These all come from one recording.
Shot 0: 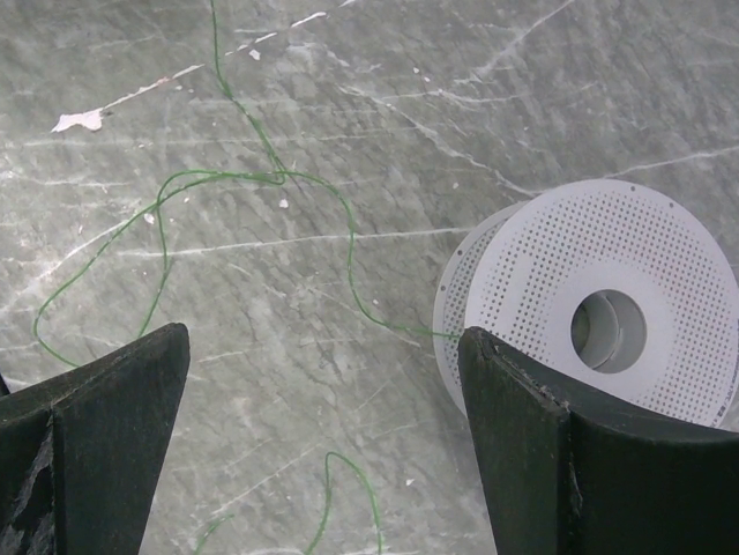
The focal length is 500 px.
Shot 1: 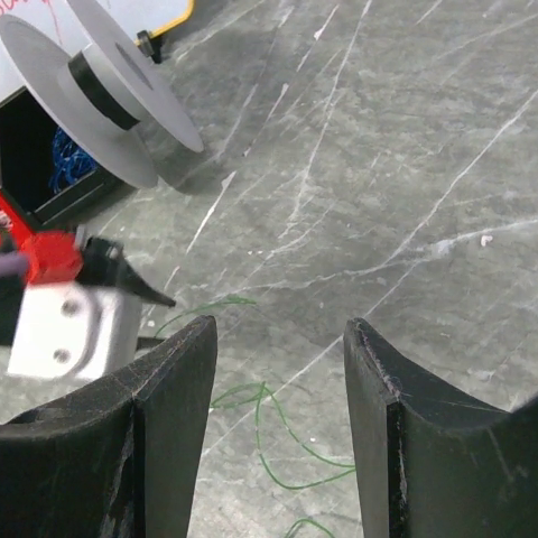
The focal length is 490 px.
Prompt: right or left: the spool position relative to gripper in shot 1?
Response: left

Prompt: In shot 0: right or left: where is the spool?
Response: right

